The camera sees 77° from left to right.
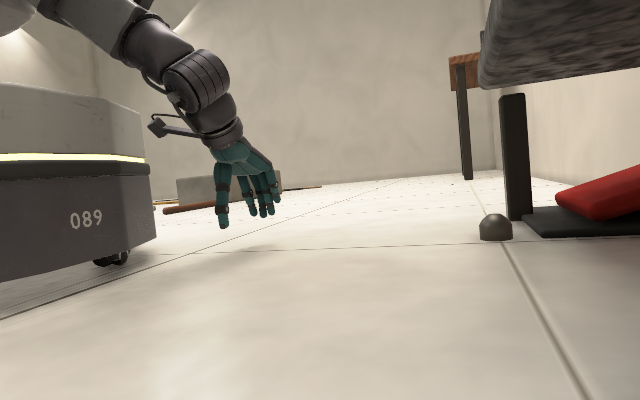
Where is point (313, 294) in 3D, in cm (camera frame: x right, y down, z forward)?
(-0.6, 9.2, 39.4)

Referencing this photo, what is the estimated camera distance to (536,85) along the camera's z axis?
1748 mm

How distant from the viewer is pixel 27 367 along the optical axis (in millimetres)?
286

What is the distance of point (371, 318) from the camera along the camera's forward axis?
315 mm

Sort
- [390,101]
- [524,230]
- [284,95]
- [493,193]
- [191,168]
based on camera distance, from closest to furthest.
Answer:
[524,230] < [493,193] < [390,101] < [284,95] < [191,168]

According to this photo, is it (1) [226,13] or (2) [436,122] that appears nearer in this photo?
(2) [436,122]

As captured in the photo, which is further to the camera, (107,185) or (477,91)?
(477,91)

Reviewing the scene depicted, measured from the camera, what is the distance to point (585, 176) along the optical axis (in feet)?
3.85

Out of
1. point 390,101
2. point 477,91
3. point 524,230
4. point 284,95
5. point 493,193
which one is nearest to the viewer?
point 524,230

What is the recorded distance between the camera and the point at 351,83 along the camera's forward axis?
4213mm

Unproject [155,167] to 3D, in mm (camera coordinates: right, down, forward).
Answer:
(-2067, -408, 5097)

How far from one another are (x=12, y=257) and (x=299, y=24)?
4.35 meters

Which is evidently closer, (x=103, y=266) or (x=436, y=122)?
(x=103, y=266)

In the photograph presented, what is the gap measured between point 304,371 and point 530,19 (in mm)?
368

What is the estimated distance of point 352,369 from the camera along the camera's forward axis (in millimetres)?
237

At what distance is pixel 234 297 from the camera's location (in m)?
0.41

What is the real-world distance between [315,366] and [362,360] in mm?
29

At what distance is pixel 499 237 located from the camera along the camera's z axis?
55.6 centimetres

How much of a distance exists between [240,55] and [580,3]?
4619mm

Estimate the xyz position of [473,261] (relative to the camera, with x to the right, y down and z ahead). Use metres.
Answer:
(0.174, 0.070, 0.460)

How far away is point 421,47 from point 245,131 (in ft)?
6.87

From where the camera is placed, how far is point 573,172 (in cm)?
129.2

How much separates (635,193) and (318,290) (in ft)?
1.45
